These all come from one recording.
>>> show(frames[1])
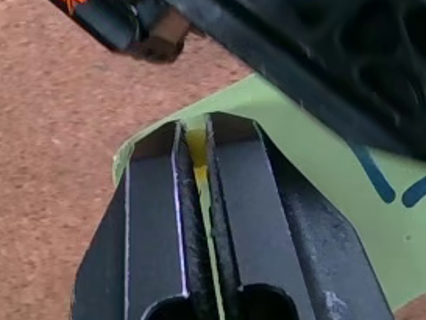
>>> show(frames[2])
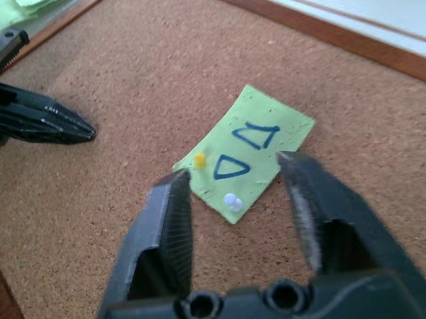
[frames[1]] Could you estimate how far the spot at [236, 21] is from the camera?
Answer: around 9.6 cm
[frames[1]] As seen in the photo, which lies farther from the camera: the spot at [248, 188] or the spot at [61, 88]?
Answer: the spot at [61, 88]
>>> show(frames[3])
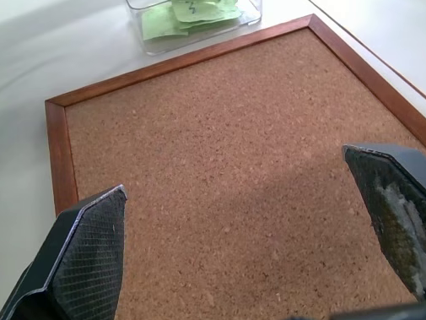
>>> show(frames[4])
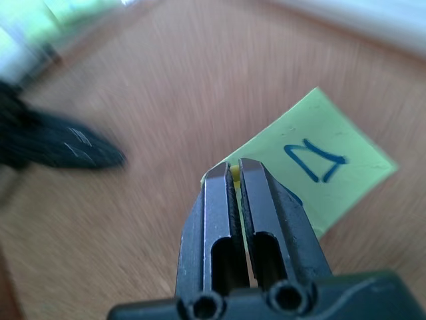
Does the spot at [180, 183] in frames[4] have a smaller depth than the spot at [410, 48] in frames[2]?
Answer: yes
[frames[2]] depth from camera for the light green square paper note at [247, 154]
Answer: around 16.7 cm
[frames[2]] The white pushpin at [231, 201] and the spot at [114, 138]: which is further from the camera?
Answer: the spot at [114, 138]
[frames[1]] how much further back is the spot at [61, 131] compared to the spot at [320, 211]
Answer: around 13.5 cm
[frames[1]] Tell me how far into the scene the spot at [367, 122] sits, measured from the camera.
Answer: around 9.4 cm
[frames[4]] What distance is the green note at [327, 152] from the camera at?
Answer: around 13.6 cm
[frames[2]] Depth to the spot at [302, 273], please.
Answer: around 13.2 cm
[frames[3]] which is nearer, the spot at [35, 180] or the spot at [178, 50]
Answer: the spot at [35, 180]
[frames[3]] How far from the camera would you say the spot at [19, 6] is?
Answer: around 43.9 cm
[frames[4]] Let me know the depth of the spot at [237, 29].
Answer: around 20.7 cm
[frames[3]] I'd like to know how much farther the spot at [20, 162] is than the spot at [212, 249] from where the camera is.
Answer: around 5.9 cm
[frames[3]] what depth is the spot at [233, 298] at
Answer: around 20.0 cm
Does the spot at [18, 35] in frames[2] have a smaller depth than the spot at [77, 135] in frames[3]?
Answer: yes
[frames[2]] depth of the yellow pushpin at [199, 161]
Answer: around 16.9 cm
